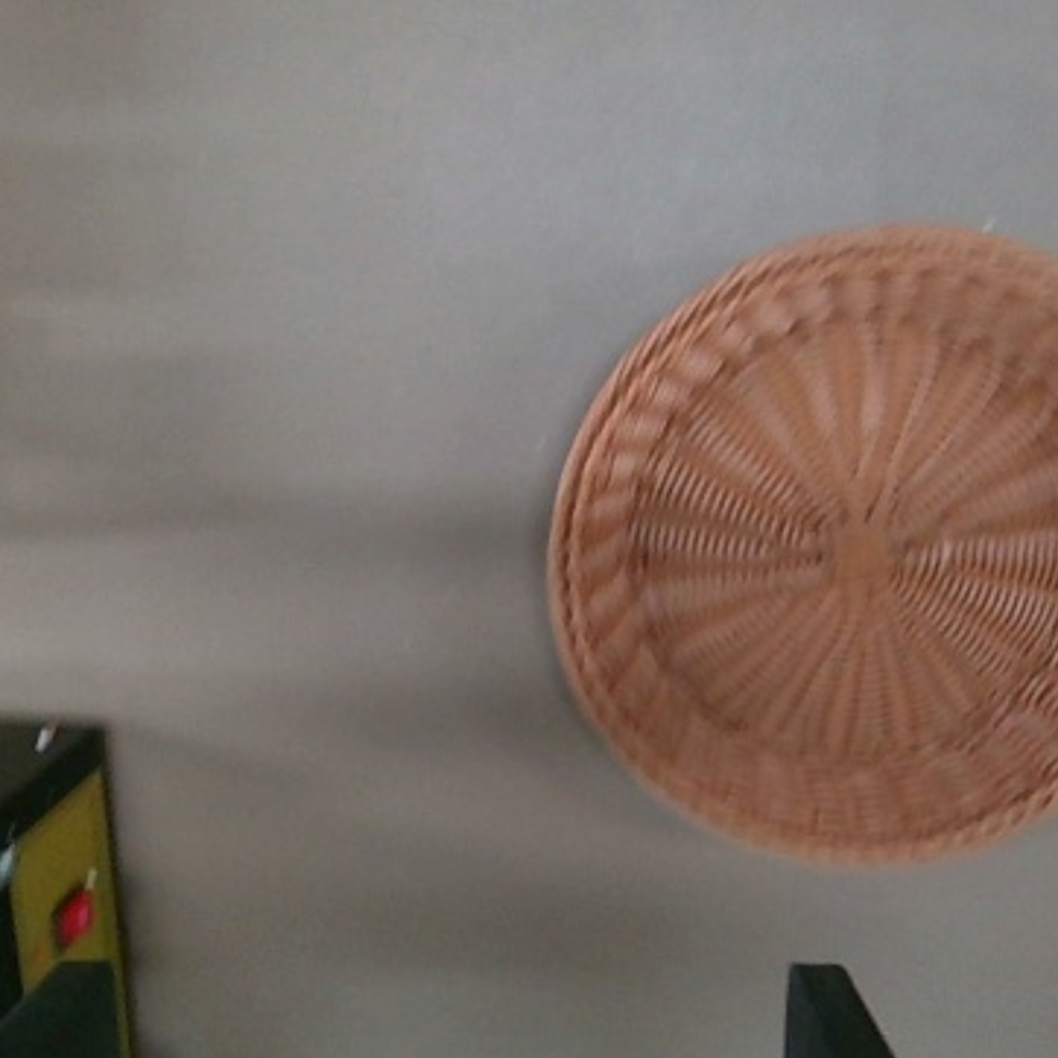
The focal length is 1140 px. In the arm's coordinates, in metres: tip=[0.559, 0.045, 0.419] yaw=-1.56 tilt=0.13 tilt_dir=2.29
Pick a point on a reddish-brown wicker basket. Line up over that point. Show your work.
Reddish-brown wicker basket: at (884, 530)
Where the gripper would land: (591, 533)
Gap right in the image ≈ 0.139 m
Gap up in the image ≈ -0.005 m
Image right, in the arm's axes = (cos(yaw), sin(yaw)) = (cos(-1.56), sin(-1.56)) = (0.011, -1.000)
Image up, in the arm's axes = (-sin(yaw), cos(yaw)) = (1.000, 0.011)
Move = gap right × image right + gap up × image up = 0.139 × (0.011, -1.000) + (-0.005) × (1.000, 0.011) = (-0.003, -0.139) m
Target = tip + move = (0.559, 0.045) + (-0.003, -0.139) = (0.556, -0.094) m
Distance to move = √((-0.003)² + (-0.139)²) = 0.139 m
Lined up before moving (within 0.02 m)? 0.139 ≥ 0.02, so no
